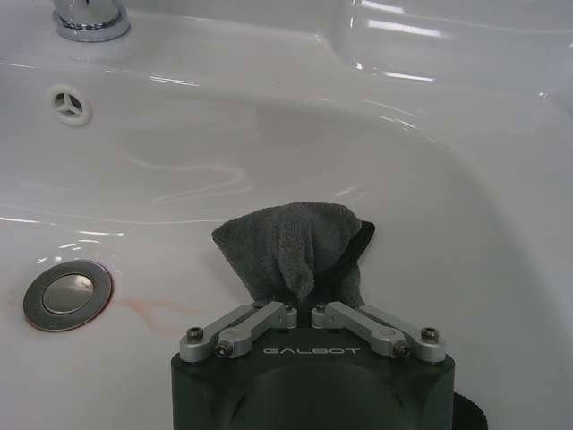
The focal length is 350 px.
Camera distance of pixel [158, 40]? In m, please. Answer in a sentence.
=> In this image, the depth of pixel [158, 40] is roughly 0.24 m.
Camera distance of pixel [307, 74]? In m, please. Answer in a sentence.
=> In this image, the depth of pixel [307, 74] is roughly 0.24 m.
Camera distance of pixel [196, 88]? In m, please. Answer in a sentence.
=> In this image, the depth of pixel [196, 88] is roughly 0.22 m.
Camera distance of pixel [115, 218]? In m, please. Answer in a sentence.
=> In this image, the depth of pixel [115, 218] is roughly 0.28 m.
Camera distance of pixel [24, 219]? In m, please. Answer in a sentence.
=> In this image, the depth of pixel [24, 219] is roughly 0.28 m.
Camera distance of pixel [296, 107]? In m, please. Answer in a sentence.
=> In this image, the depth of pixel [296, 107] is roughly 0.22 m.
